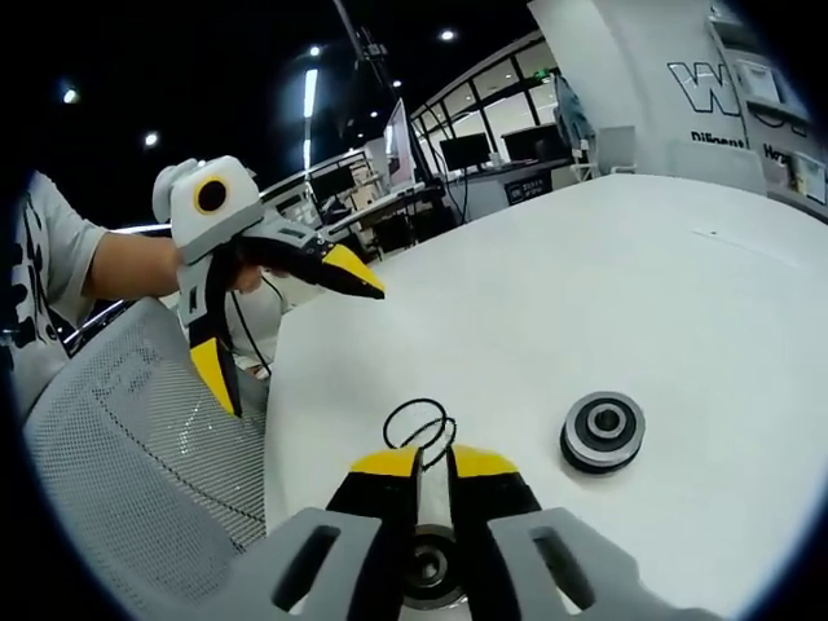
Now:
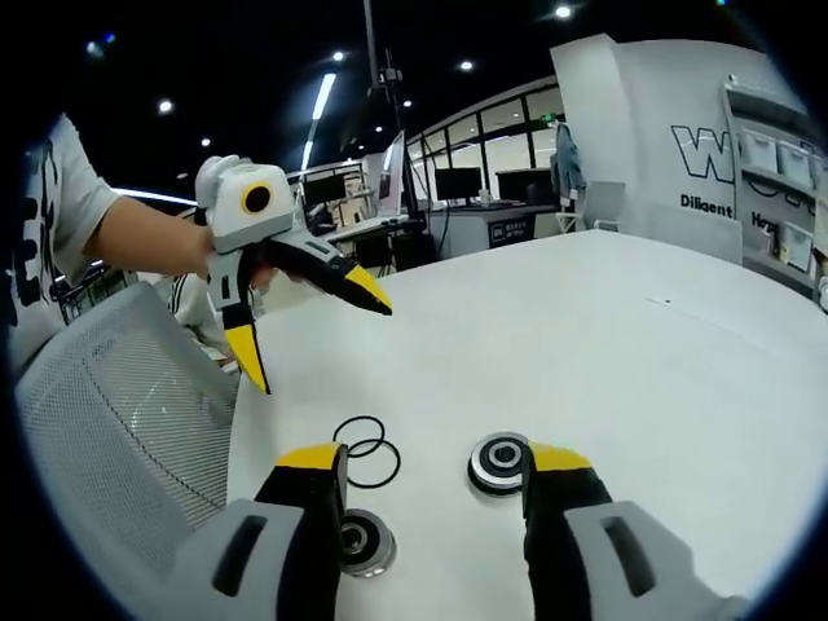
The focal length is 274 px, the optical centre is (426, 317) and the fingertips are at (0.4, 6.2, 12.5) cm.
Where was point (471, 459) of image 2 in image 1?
[565, 432]
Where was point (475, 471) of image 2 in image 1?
[572, 447]
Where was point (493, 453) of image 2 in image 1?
[593, 420]
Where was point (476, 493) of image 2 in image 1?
[575, 476]
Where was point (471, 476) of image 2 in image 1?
[567, 455]
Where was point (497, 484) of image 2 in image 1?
[602, 461]
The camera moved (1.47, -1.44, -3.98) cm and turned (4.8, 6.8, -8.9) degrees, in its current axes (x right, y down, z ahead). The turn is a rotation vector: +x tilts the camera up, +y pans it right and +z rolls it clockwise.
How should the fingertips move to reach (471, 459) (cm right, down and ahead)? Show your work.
In image 1: (565, 432)
Lens distortion: too large to triangulate
Depth by eye: about 14.7 cm
Right of the camera: about 2.7 cm
Down from the camera: about 8.6 cm
From the fingertips = (right, down, depth) - fingertips = (2.7, 8.6, 14.7) - (0.4, 6.2, 12.5) = (2.3, 2.4, 2.2) cm
Between the fingers? no
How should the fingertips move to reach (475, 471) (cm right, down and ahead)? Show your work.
In image 1: (572, 447)
Lens distortion: too large to triangulate
Depth by eye: about 13.9 cm
Right of the camera: about 2.8 cm
Down from the camera: about 8.9 cm
From the fingertips = (right, down, depth) - fingertips = (2.8, 8.9, 13.9) - (0.4, 6.2, 12.5) = (2.4, 2.7, 1.4) cm
Between the fingers? no
